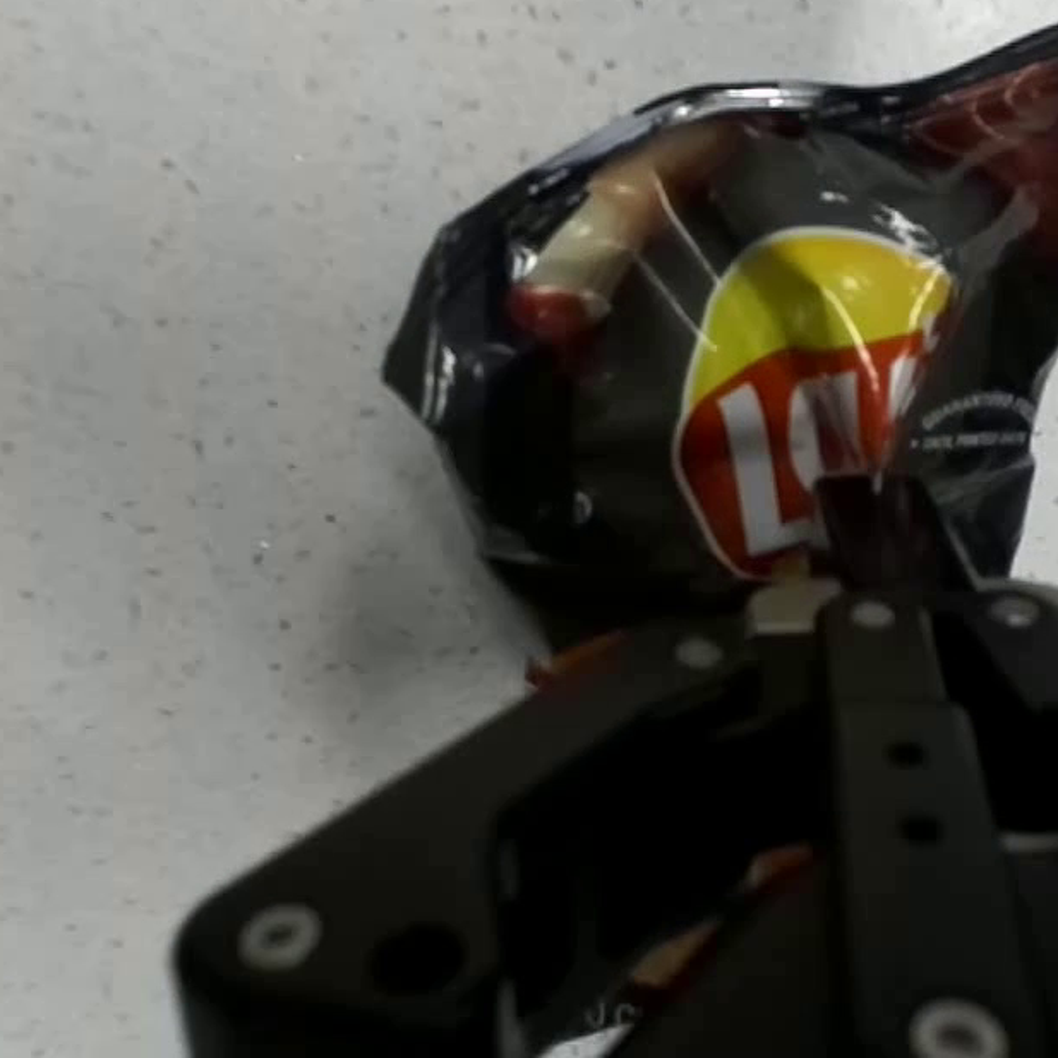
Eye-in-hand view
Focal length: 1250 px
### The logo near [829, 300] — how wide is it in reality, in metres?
0.03 m

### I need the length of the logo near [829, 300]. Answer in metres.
0.05 m

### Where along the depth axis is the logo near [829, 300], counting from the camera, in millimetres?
161 mm

